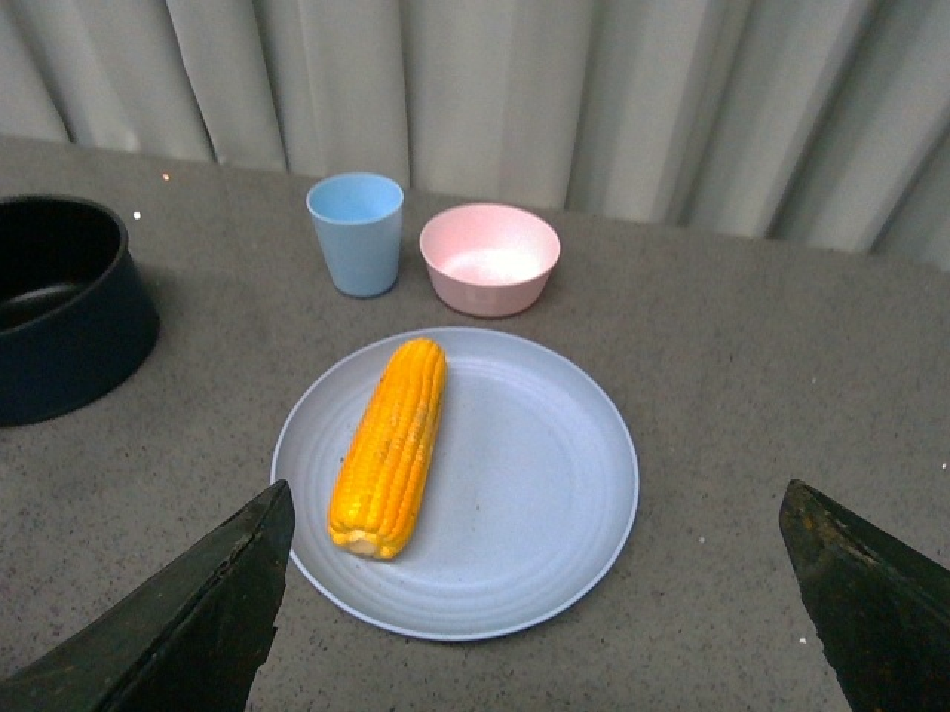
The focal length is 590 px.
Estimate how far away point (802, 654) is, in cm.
32.1
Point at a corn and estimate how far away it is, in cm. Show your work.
Location: (391, 441)
Edges: (354, 437), (431, 456)
Size in the image = √((431 - 354)² + (456 - 437)²) = 79 px
True size ≈ 4.8 cm
Depth = focal length · true size / size in the image = 590 · 4.8 / 79 = 35.8 cm
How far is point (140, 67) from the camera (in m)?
0.606
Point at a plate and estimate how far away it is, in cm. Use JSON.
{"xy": [505, 490], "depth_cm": 38.1}
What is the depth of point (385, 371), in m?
0.403
